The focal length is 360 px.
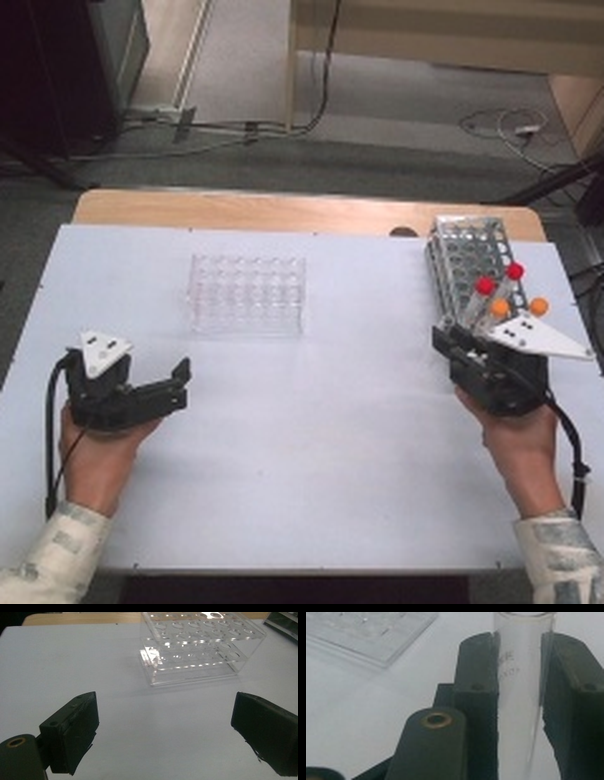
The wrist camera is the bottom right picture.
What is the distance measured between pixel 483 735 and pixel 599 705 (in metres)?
0.026

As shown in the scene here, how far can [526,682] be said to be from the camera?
93 mm

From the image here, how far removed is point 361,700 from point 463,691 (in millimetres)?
218

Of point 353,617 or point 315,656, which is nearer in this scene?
point 353,617

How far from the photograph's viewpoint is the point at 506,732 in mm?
103

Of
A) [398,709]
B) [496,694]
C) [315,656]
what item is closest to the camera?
[496,694]

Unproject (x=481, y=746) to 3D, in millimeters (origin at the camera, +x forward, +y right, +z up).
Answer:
(83, 6, -11)

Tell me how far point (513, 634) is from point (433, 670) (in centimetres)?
21.5

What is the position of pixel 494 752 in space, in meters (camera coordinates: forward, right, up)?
(0.083, 0.009, -0.013)

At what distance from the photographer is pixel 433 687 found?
0.286 metres

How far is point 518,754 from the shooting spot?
0.110 metres

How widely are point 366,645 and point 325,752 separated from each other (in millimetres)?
92

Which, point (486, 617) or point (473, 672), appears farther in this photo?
point (486, 617)

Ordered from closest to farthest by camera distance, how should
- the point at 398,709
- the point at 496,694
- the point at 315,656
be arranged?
the point at 496,694 < the point at 398,709 < the point at 315,656

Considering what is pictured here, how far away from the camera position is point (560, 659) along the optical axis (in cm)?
8.8

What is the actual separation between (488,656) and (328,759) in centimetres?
19.1

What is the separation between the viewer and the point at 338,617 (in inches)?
11.72

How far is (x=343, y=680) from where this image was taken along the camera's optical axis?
301 millimetres

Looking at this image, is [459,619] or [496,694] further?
[459,619]

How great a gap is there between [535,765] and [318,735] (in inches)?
5.94

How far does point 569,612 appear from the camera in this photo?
13.03 inches

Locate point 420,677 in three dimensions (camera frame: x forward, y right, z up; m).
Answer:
(0.295, -0.027, 0.015)

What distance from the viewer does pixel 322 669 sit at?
31.2 centimetres
